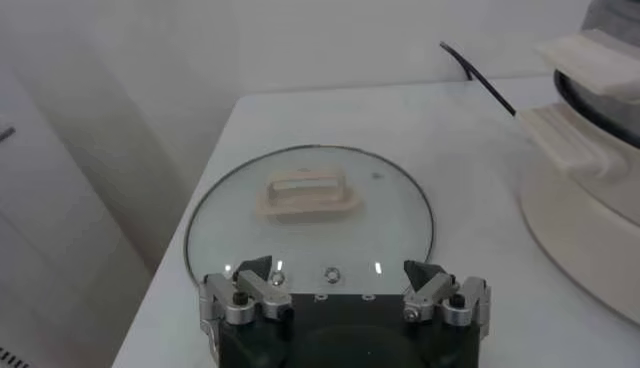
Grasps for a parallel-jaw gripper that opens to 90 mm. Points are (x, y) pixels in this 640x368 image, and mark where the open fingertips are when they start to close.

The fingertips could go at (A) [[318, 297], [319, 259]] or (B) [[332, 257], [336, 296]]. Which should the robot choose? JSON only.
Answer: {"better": "B", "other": "slips"}

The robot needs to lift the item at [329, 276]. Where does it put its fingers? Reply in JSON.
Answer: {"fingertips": [[312, 277], [353, 274]]}

